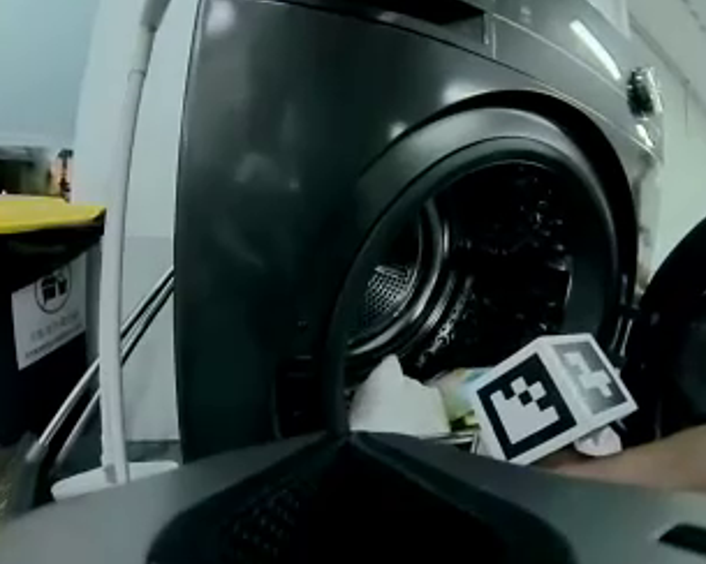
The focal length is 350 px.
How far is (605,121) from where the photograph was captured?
0.29 meters

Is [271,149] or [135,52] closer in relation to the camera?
[271,149]

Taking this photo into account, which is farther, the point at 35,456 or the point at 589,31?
the point at 35,456

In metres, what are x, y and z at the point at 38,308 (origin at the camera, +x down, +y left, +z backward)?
(0.060, 0.602, -0.533)

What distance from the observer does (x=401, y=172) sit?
0.756 feet

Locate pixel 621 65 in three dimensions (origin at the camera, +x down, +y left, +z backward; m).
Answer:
(-0.240, -0.308, -0.301)

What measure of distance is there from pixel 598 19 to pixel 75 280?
38.87 inches

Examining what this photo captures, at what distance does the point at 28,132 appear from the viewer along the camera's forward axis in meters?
0.86

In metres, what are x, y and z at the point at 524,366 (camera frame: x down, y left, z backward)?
(0.054, -0.107, -0.206)

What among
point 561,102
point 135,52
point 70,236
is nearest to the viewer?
point 561,102

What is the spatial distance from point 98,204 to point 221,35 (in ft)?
2.58

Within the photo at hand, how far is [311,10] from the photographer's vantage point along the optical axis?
178 millimetres

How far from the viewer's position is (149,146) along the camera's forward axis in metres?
0.77

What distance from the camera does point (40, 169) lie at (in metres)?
0.97

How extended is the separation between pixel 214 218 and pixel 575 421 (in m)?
0.24

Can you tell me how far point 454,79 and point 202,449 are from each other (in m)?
0.32

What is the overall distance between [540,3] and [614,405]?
32.7cm

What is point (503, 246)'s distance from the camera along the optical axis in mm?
637

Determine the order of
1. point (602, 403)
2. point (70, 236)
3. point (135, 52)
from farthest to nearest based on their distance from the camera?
1. point (70, 236)
2. point (135, 52)
3. point (602, 403)

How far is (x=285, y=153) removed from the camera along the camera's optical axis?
194 mm

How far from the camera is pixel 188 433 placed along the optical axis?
0.718ft

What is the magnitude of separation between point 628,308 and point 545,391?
31.7 cm

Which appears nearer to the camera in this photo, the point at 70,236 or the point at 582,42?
the point at 582,42
